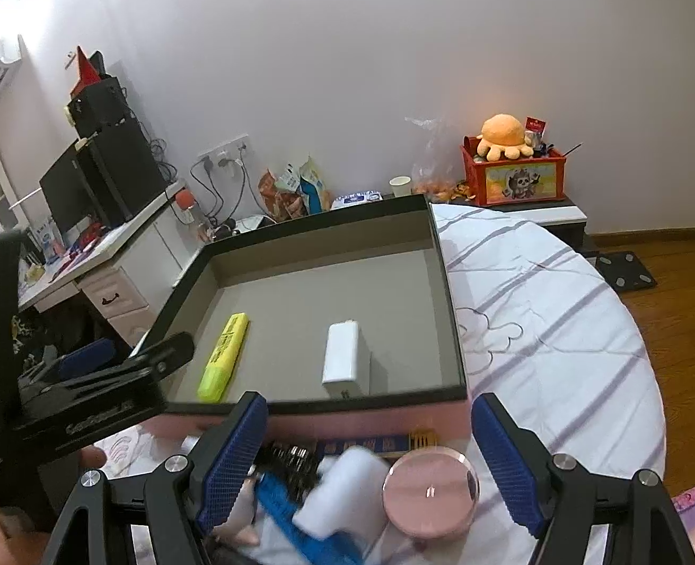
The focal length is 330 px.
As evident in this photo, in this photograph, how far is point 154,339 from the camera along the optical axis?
0.286m

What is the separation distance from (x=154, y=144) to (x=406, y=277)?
140.2 cm

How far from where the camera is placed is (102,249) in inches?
34.82

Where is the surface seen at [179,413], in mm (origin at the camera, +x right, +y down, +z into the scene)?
(-125, 92, 202)

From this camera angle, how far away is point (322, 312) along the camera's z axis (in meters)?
0.315

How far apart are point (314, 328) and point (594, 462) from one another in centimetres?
25.4

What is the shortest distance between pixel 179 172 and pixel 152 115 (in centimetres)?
30.5

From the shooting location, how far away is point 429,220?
1.109ft

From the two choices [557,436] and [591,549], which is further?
[557,436]

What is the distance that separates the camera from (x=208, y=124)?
113.1 centimetres

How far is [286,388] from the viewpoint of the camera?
254mm

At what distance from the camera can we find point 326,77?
99.9cm

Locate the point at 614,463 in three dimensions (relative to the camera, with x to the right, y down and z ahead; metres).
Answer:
(0.162, 0.106, 0.125)

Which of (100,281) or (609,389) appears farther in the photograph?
(100,281)

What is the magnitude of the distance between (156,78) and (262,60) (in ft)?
1.574

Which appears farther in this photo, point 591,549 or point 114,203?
point 114,203

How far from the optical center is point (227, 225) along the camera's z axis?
51.20 inches

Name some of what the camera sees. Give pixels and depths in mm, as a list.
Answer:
- white charger block [343,359]: 210 mm
- white striped cloth [560,321]: 222 mm
- round pink case [430,496]: 120 mm
- yellow highlighter [224,356]: 283 mm
